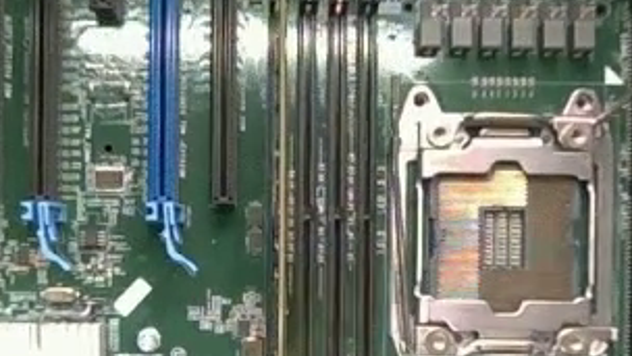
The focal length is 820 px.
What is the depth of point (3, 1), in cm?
28.3
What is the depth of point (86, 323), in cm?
28.3
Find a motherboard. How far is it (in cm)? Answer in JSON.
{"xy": [341, 223], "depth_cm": 28.1}
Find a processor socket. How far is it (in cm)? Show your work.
Location: (499, 234)
Edge pixels: (389, 237), (612, 237)
Apparent size = 612 - 389 = 223 px
Actual size: about 7.7 cm
Depth = focal length * actual size / apparent size = 820 * 7.7 / 223 = 28.3 cm
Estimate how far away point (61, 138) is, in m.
0.284
